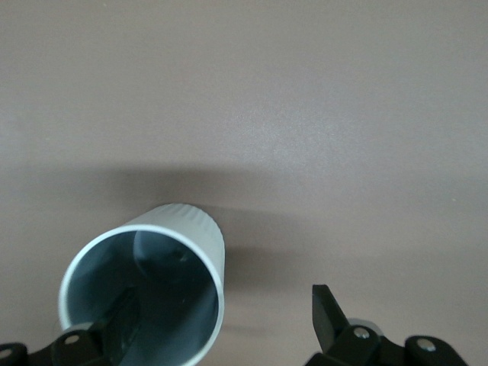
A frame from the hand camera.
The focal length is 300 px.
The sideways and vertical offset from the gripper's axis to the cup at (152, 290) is 59 mm left and 26 mm down.
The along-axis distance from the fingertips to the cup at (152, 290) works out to 55 mm.
